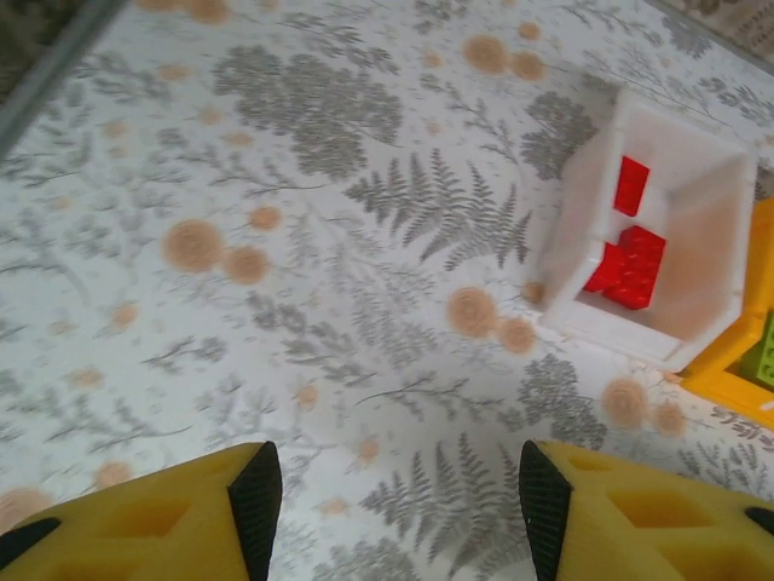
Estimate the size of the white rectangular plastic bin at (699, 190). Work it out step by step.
Real size ≈ 18.2 cm
Edge pixels: (612, 349), (694, 124)
Size in the image = √((694 - 612)² + (349 - 124)²) = 239 px
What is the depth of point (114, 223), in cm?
33.6
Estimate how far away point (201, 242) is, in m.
0.345
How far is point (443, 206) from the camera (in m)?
0.387
